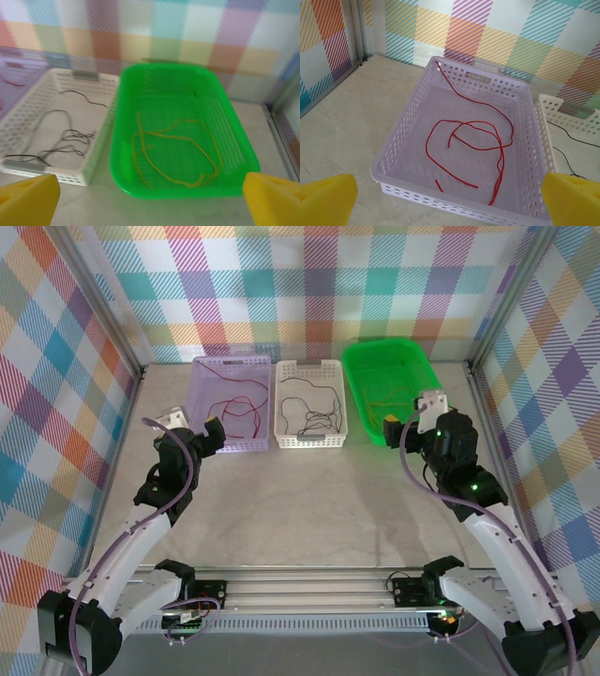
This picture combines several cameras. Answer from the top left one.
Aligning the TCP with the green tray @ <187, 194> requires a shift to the right.
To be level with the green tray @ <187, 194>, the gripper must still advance 0.133 metres.
